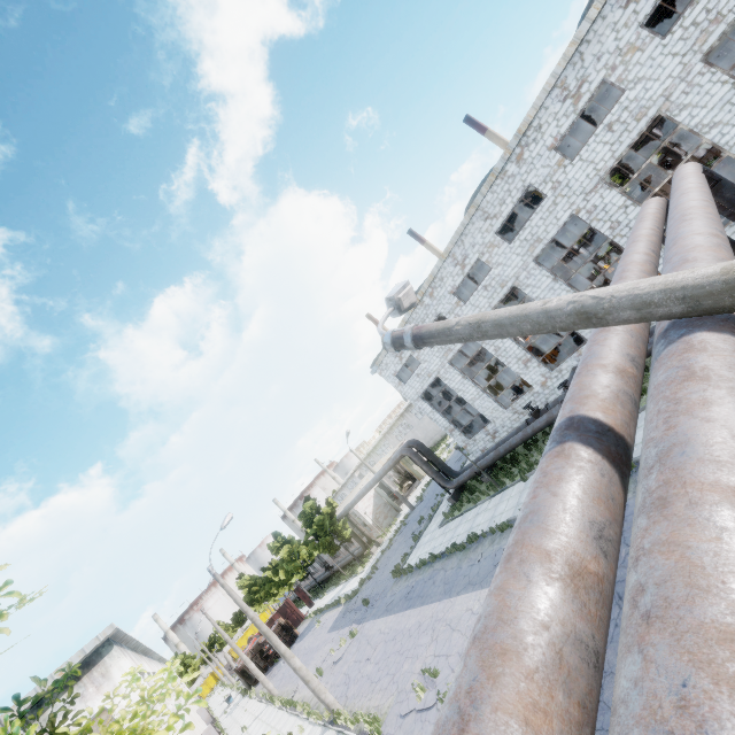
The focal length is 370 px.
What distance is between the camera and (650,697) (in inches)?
38.3

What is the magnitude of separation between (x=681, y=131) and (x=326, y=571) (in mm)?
68220

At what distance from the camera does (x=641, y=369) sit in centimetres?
361

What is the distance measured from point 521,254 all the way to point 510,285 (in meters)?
1.84

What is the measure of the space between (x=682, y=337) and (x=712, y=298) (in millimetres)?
282

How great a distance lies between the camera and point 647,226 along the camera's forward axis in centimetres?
755

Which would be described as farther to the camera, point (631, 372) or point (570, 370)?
point (570, 370)

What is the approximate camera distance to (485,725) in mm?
1466

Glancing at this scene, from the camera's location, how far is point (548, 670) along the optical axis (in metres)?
1.59

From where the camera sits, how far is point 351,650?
21.8 metres

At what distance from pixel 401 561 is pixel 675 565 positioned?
2801cm

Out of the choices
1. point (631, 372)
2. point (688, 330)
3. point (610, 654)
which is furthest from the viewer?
point (610, 654)

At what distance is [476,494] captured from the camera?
77.9 ft

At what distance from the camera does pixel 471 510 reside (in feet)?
72.7

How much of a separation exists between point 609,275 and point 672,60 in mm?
19655

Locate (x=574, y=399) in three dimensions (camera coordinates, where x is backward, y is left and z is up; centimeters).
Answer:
(-322, -182, -28)

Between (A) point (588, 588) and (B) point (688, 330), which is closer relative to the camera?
(A) point (588, 588)

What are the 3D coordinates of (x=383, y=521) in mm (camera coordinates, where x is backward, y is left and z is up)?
(-42688, -1801, -17942)

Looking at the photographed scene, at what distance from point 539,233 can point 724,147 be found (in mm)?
7015

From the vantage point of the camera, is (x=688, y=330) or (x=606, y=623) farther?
(x=688, y=330)

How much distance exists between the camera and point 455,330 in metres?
3.54

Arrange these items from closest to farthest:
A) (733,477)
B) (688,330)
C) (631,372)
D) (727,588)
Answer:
(727,588) → (733,477) → (688,330) → (631,372)

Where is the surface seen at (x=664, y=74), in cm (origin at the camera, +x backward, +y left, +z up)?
(-1396, -1128, 1115)
